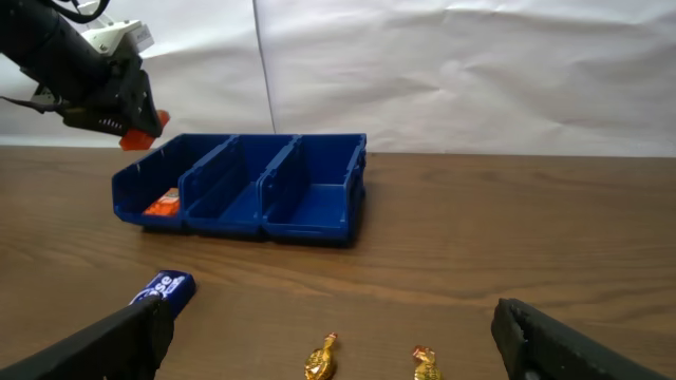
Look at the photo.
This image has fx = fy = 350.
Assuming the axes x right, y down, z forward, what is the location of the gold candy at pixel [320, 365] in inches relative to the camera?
(-0.5, 5.0, 10.1)

